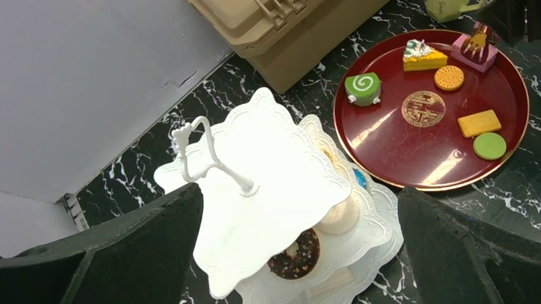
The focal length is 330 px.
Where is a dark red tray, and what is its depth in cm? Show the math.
Position in the image: (423, 158)
Edges: (334, 110), (529, 110)
Span in the image = 529 - 334 = 195 px
True span ≈ 30.2 cm
Depth = focal length · true span / span in the image = 330 · 30.2 / 195 = 51.1 cm
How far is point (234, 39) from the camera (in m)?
0.490
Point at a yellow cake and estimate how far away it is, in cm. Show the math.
Position in the image: (423, 58)
Edges: (403, 56), (442, 53)
Span in the image = √((442 - 403)² + (56 - 53)²) = 39 px
True span ≈ 6.5 cm
Depth = focal length · true span / span in the image = 330 · 6.5 / 39 = 55.0 cm
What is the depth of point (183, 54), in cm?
70.4
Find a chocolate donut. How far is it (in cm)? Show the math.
Position in the image: (291, 264)
Edges: (277, 275), (319, 241)
Span in the image = √((319 - 277)² + (275 - 241)²) = 54 px
True span ≈ 6.0 cm
Depth = focal length · true span / span in the image = 330 · 6.0 / 54 = 36.7 cm
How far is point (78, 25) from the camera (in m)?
0.555
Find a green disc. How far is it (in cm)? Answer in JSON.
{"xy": [491, 147], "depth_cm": 49.5}
